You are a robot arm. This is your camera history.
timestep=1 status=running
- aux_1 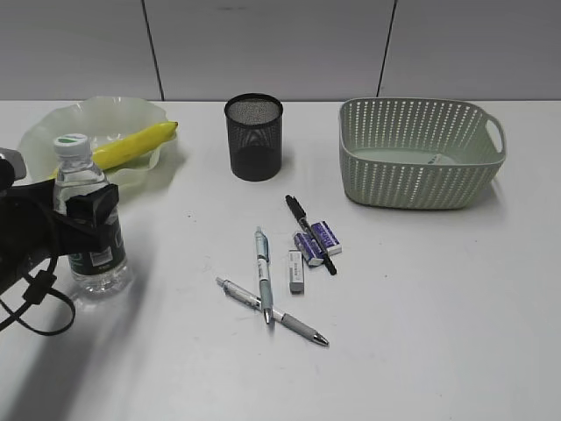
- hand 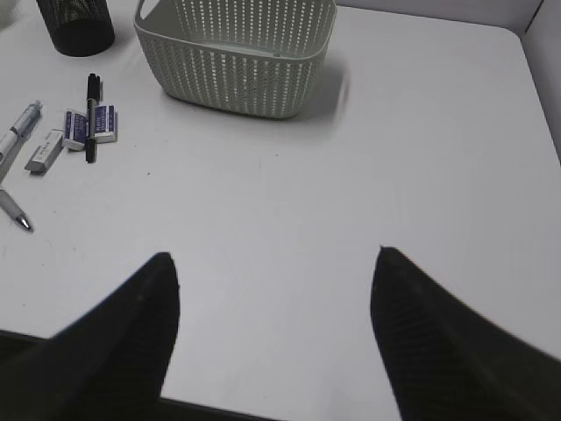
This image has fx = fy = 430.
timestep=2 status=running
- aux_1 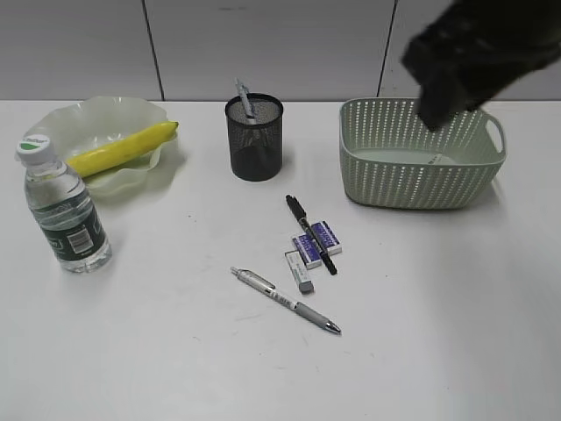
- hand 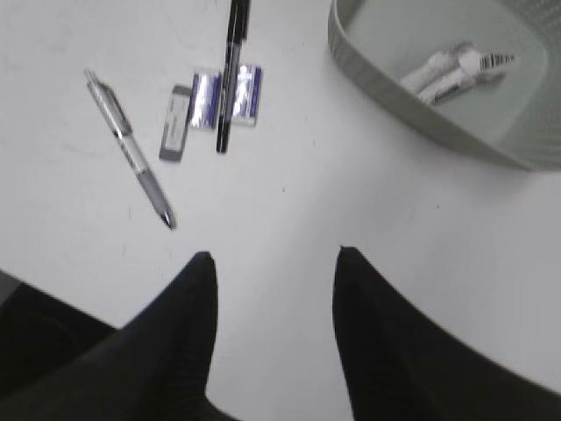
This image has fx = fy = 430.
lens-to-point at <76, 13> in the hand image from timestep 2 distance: 34 centimetres.
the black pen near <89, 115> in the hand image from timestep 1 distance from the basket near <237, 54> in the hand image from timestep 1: 18 centimetres.
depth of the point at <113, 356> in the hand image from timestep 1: 8 centimetres.
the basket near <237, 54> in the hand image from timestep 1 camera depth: 42 centimetres.
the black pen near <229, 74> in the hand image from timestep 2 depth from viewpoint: 34 centimetres.
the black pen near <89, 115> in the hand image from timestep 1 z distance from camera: 47 centimetres.
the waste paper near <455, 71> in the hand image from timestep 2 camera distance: 34 centimetres.
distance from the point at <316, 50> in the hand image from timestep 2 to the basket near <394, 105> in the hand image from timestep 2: 8 centimetres.
